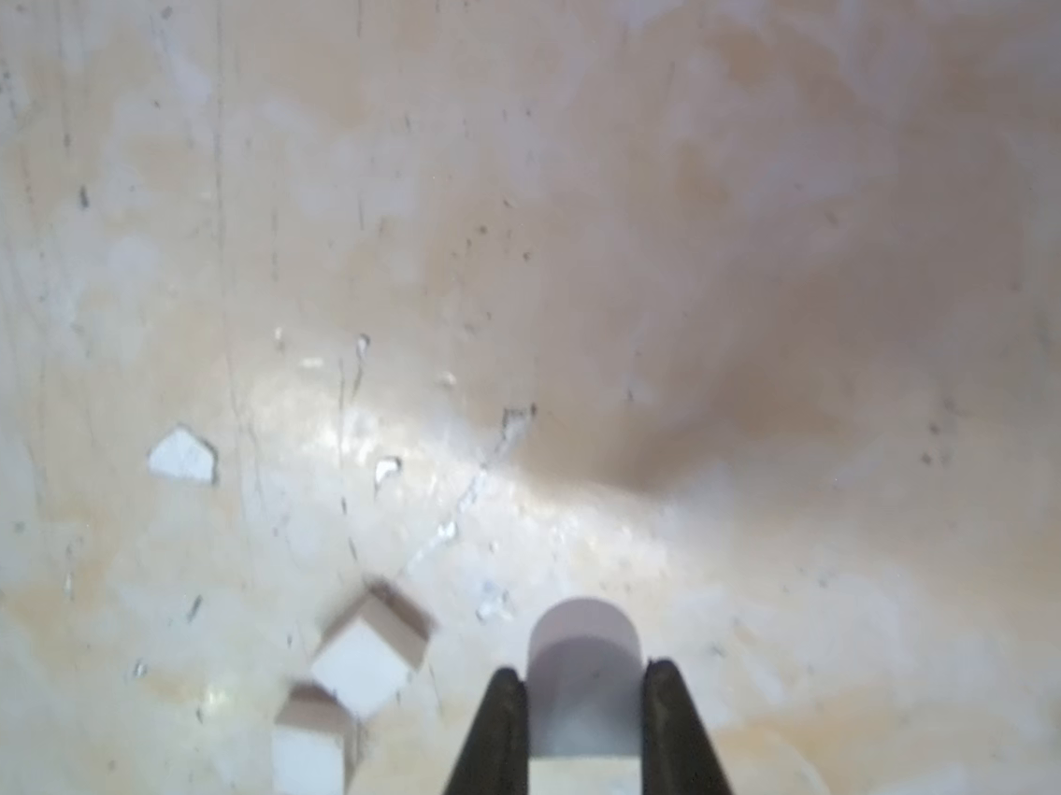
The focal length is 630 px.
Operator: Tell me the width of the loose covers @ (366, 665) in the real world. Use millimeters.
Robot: Approximately 18 millimeters.
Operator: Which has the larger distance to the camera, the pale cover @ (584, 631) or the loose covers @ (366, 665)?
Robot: The loose covers, by depth.
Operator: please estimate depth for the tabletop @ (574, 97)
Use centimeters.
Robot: Somewhere near 10.1 centimeters.
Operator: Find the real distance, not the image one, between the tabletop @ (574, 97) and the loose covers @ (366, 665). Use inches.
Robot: Estimated: 4.3 inches.
